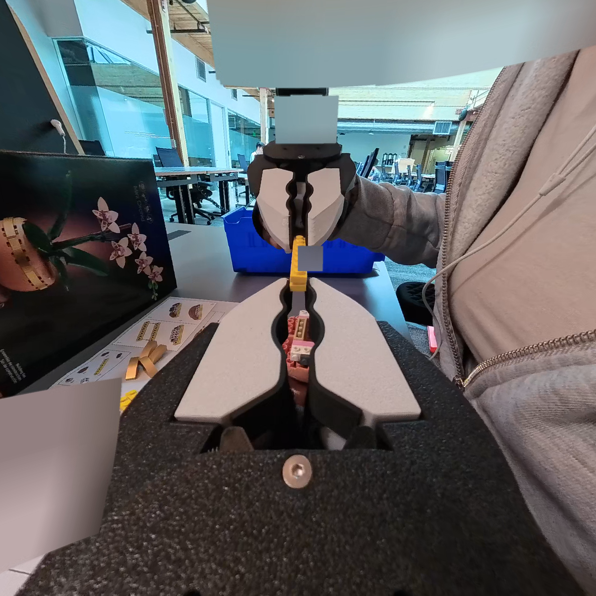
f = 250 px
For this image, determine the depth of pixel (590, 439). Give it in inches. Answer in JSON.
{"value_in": 4.1}
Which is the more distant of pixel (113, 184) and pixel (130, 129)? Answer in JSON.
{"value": "pixel (130, 129)"}
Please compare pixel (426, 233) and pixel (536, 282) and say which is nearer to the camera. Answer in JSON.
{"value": "pixel (536, 282)"}
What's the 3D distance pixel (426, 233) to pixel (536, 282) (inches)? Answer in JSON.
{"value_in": 8.3}
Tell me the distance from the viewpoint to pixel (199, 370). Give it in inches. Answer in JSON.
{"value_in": 3.0}
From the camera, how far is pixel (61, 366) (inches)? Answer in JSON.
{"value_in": 10.0}
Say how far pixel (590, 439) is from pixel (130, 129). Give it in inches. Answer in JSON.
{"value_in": 243.1}
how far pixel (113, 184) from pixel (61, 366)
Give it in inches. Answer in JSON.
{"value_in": 8.0}
